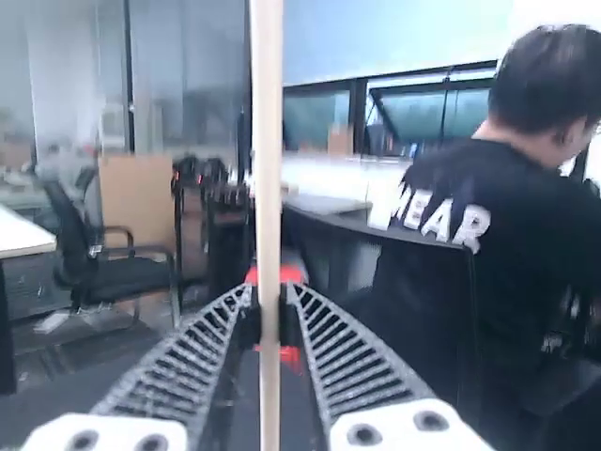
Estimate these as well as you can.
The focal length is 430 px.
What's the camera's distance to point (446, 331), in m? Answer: About 0.692m.
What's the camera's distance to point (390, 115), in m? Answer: About 2.758m.
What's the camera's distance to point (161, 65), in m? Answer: About 3.063m.
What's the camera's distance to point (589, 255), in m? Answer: About 0.694m.
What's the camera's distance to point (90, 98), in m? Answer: About 2.863m.
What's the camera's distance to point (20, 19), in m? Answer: About 2.602m.
